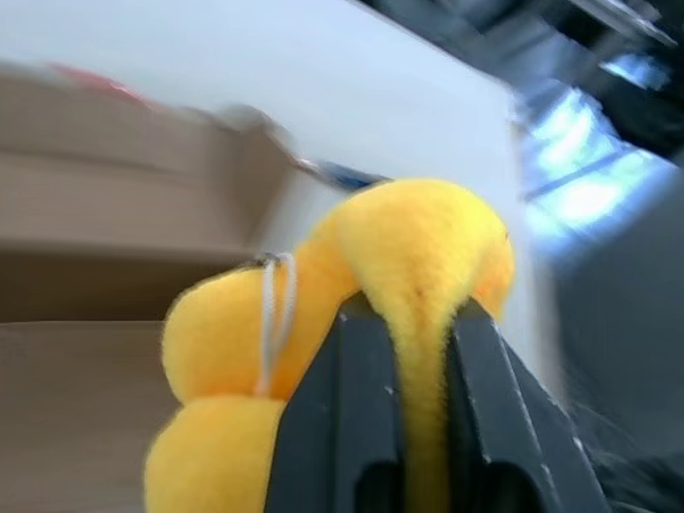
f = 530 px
[request] which is deeper the surface at (379, 203) or the surface at (492, 424)
[reply] The surface at (379, 203).
[request] How far back from the lens is the surface at (27, 155)? No need to be exact. Don't use digits.
[reply] Twenty-seven centimetres.
[request] which one closer to camera, the surface at (382, 214) or the surface at (139, 125)?
[reply] The surface at (382, 214).
[request] What's the z-distance of the surface at (226, 440) from the camera? No need to be exact. Don't use digits.
[reply] Nine centimetres.
